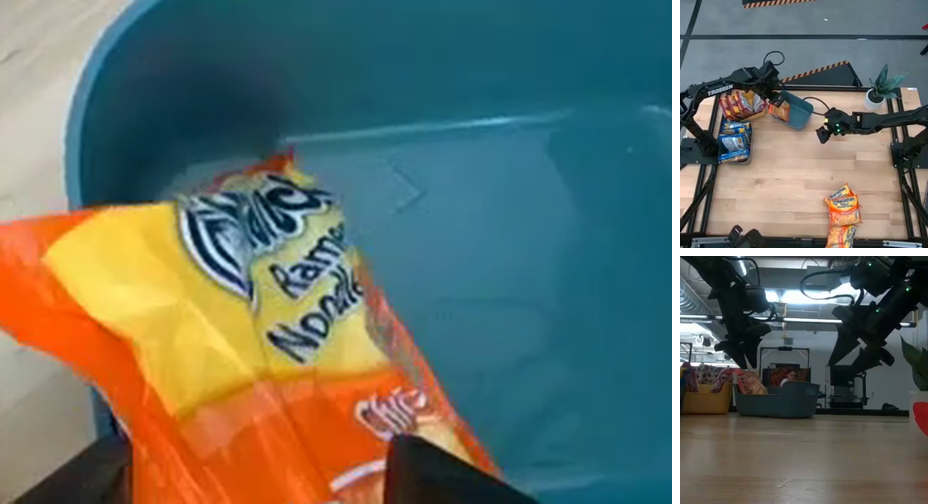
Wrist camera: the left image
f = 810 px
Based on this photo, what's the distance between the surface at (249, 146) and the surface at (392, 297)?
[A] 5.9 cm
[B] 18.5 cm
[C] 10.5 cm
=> [A] 5.9 cm
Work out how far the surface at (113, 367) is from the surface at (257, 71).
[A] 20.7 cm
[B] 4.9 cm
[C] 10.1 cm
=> [C] 10.1 cm
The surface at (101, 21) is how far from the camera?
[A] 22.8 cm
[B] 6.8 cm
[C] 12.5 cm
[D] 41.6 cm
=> [A] 22.8 cm
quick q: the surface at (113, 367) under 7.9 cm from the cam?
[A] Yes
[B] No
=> [B] No
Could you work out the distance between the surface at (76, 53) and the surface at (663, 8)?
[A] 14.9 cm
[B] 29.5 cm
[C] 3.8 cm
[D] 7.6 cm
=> [A] 14.9 cm
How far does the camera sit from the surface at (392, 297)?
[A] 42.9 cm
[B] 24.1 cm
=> [B] 24.1 cm
